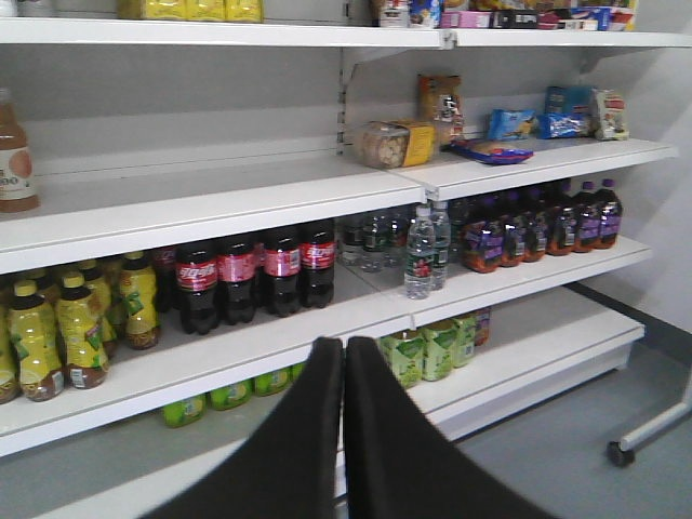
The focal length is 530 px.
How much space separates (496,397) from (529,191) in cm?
55.2

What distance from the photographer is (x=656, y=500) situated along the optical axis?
49.77 inches

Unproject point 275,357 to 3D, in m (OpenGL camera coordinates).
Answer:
(-0.132, -0.223, -1.041)

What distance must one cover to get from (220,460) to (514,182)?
868 millimetres

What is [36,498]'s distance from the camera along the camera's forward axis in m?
1.011

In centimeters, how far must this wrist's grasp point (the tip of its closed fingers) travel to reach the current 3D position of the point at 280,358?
95.5

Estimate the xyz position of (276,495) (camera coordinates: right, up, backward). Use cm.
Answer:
(-0.8, -2.9, -6.2)

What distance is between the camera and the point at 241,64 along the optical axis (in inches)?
45.62

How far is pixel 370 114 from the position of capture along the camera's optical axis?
4.493 ft

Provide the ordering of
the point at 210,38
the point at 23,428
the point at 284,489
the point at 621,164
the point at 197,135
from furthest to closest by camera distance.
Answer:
the point at 621,164 > the point at 197,135 > the point at 23,428 > the point at 210,38 > the point at 284,489

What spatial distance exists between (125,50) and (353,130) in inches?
21.56

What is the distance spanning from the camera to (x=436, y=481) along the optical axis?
0.217 feet

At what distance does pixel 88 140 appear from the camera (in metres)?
1.053

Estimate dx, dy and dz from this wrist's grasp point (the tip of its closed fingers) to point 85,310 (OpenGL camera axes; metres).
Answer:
(-0.418, -0.081, -0.758)

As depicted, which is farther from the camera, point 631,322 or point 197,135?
point 631,322

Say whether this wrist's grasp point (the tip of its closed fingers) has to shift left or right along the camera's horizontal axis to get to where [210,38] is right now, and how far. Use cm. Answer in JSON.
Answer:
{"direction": "left", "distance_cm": 19.2}

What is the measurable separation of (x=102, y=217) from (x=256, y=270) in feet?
1.163

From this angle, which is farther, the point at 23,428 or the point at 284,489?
the point at 23,428

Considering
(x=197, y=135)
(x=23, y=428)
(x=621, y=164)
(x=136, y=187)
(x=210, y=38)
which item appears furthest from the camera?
(x=621, y=164)

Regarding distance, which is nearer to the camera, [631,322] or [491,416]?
[491,416]

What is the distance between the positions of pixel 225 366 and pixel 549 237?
3.226 ft

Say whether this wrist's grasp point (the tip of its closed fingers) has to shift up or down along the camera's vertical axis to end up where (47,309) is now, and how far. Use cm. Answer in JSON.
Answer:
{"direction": "down", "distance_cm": 7.6}

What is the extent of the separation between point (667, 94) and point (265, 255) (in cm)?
139.1

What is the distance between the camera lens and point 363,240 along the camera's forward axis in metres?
1.373

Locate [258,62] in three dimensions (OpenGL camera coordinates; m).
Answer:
(-0.185, 0.396, -1.177)

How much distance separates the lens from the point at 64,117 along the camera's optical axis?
1022mm

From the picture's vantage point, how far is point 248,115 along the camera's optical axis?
1199 mm
